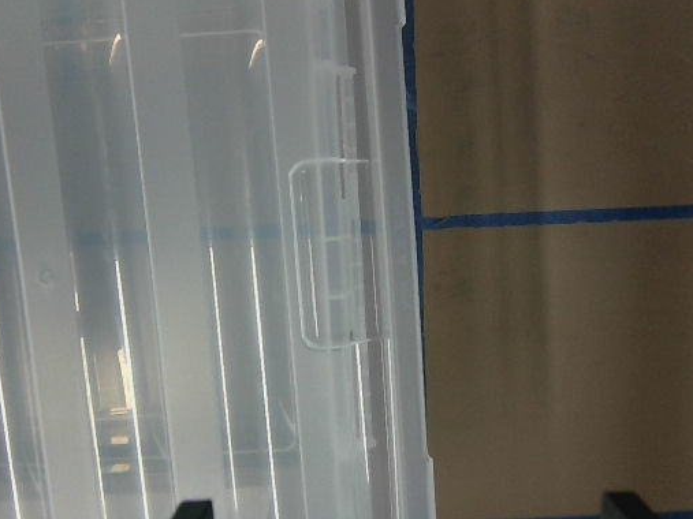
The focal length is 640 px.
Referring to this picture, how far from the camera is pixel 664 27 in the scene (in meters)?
0.45

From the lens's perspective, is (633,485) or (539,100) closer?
(539,100)

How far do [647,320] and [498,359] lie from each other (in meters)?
0.12

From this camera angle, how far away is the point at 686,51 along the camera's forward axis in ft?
1.48

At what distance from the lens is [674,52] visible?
1.481 ft

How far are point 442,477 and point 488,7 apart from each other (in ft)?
1.14

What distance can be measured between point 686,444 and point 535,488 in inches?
4.80

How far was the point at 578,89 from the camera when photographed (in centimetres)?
45.4

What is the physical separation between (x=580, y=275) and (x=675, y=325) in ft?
0.28

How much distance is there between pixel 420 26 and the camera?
44.9cm

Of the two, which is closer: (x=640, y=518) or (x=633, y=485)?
(x=640, y=518)

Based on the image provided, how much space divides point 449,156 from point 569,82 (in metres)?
0.10

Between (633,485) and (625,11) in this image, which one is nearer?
(625,11)

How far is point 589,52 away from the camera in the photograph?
0.45m

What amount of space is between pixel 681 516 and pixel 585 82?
13.60 inches

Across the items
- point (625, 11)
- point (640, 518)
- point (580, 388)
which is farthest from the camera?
point (580, 388)

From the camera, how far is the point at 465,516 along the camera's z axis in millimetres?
491

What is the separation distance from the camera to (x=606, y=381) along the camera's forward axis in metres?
0.48

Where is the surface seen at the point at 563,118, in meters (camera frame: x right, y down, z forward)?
(0.156, -0.101, 0.456)

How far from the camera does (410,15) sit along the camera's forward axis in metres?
0.45

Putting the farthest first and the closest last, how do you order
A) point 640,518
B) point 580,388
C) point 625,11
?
point 580,388 > point 625,11 > point 640,518

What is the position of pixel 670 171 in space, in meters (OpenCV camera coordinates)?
(0.236, -0.064, 0.460)

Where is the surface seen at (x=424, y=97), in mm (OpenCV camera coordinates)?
(55, -115, 455)
